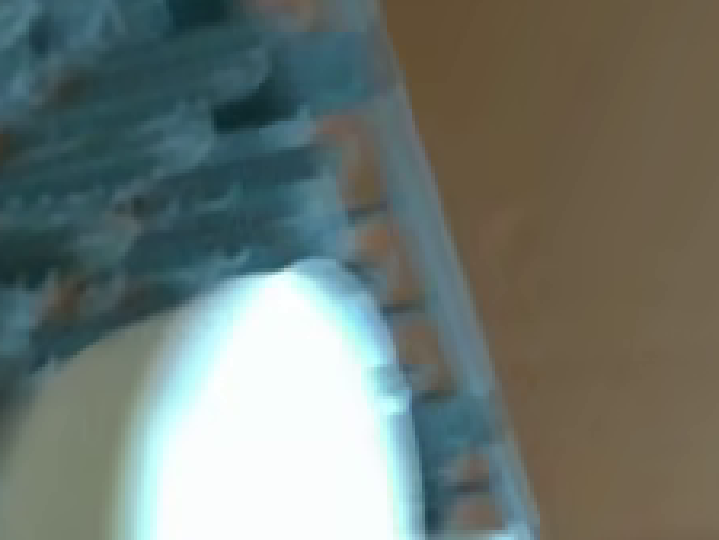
Prompt: How much farther from the camera is the surface at (x=567, y=193) than the surface at (x=378, y=276)?
a) 0.212 meters b) 0.115 meters c) 0.391 meters
Response: a

Prompt: Determine the distance from the surface at (x=490, y=432) to the surface at (x=691, y=215).
a) 1.390 meters b) 0.454 meters c) 0.794 meters d) 0.260 meters
Response: d

Prompt: Which is the more distant of the surface at (x=608, y=52) and the surface at (x=490, y=432)?
a) the surface at (x=608, y=52) b) the surface at (x=490, y=432)
Response: a

Prompt: Estimate, in the real 3D scene, the distance from the surface at (x=608, y=52) to the surface at (x=672, y=263).
a) 0.151 meters b) 0.083 meters
Response: a

Prompt: Need depth of the surface at (x=672, y=263) from the camera.
a) 2.523 meters b) 4.809 meters c) 1.324 meters d) 0.695 meters
Response: d

